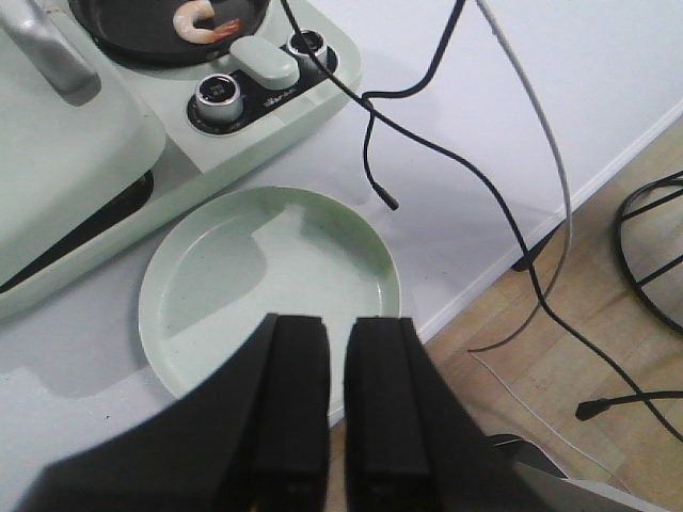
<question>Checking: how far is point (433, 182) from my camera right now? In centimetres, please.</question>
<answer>Around 45.4 centimetres</answer>
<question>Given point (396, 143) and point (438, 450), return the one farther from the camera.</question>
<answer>Point (396, 143)</answer>
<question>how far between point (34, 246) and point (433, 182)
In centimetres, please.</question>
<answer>Around 30.2 centimetres</answer>
